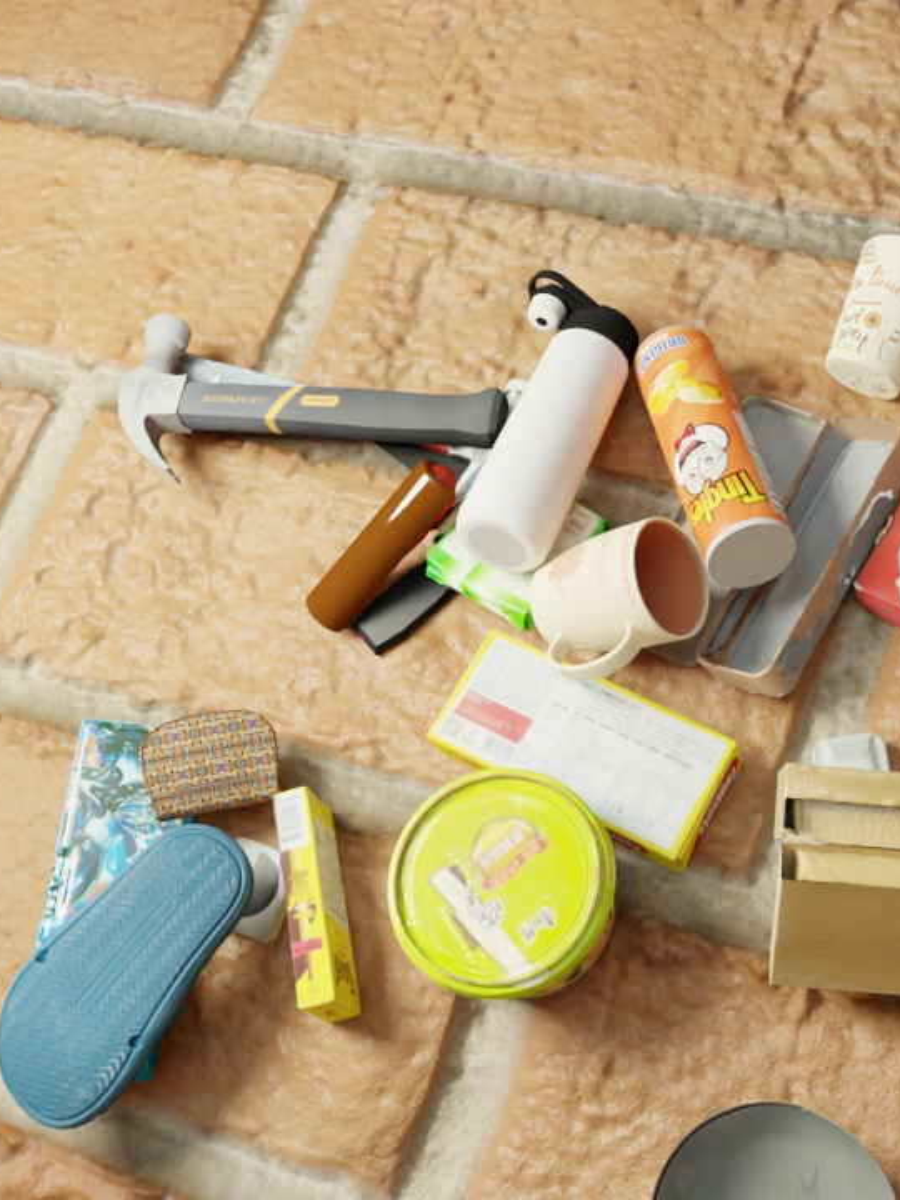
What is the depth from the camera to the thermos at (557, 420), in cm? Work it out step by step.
Edges: (588, 296), (500, 571)
True span across the line of sight ≈ 20.9 cm
Span in the image = √((588 − 500)² + (571 − 296)²) = 289 px
Focal length ≈ 1530 px
Distance = focal length × true span / span in the image = 1530 × 20.9 / 289 = 110.6 cm
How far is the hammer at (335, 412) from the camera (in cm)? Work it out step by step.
Edges: (135, 367), (488, 446)
True span across the line of sight ≈ 27.7 cm
Span in the image = √((488 − 135)² + (446 − 367)²) = 362 px
Distance = focal length × true span / span in the image = 1530 × 27.7 / 362 = 117.1 cm
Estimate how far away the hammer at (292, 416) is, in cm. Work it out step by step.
Edges: (182, 370), (524, 392)
True span across the line of sight ≈ 27.0 cm
Span in the image = √((524 − 182)² + (392 − 370)²) = 343 px
Distance = focal length × true span / span in the image = 1530 × 27.0 / 343 = 120.4 cm
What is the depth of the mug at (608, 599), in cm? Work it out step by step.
Edges: (540, 635), (701, 557)
True span across the line of sight ≈ 12.1 cm
Span in the image = √((701 − 540)² + (635 − 557)²) = 179 px
Distance = focal length × true span / span in the image = 1530 × 12.1 / 179 = 103.4 cm
